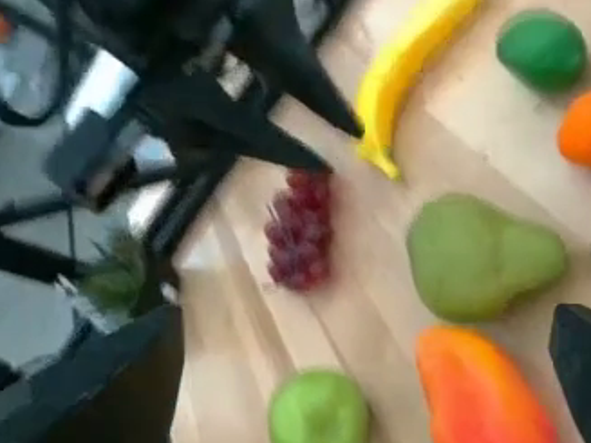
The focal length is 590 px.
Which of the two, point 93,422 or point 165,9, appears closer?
point 93,422

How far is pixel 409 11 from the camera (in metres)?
0.565

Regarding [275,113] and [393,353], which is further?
[275,113]

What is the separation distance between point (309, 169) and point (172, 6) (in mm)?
90

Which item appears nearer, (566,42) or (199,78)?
(199,78)

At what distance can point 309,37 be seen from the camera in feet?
2.150

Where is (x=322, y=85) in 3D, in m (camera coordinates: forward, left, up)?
(0.263, -0.012, 0.061)

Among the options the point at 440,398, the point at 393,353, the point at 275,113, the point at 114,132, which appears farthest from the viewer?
the point at 275,113

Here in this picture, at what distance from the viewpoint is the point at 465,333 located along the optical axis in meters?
0.341

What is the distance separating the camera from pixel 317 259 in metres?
0.502

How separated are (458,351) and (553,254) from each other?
0.081 metres

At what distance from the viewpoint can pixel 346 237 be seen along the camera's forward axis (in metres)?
0.516

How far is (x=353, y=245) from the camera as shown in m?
0.504

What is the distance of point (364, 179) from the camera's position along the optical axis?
526 mm

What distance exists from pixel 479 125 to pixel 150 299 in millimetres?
413

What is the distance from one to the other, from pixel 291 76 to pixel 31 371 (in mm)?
761

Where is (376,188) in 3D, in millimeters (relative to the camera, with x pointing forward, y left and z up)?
(508, -71, 28)

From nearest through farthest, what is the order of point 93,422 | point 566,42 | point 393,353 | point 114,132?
point 93,422 → point 114,132 → point 566,42 → point 393,353

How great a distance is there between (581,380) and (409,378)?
329 mm

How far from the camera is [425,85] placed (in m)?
0.508

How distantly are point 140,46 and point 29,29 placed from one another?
8.145ft

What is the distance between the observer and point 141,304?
2.176 ft

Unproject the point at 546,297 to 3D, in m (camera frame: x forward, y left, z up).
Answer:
(0.355, -0.155, -0.047)
